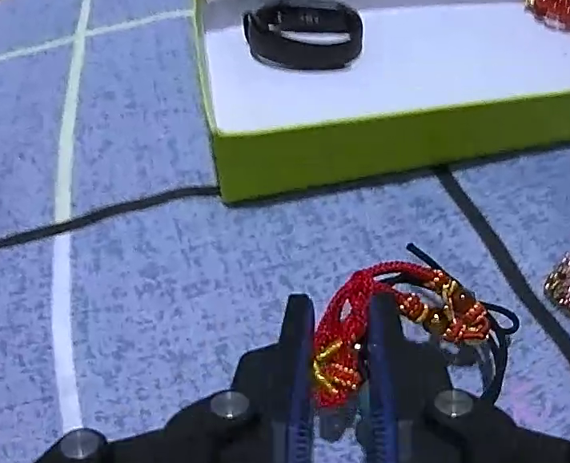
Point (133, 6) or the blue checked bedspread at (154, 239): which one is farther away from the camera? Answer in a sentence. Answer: It's point (133, 6).
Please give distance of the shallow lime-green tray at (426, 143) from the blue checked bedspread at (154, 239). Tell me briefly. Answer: 0.112 metres
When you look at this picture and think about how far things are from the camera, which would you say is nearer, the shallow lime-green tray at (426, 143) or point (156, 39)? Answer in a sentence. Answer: That's the shallow lime-green tray at (426, 143).
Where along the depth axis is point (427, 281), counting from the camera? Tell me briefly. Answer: Looks like 0.141 metres.
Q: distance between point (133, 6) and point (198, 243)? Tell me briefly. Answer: Estimated: 0.223 metres.
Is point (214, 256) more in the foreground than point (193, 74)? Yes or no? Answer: yes
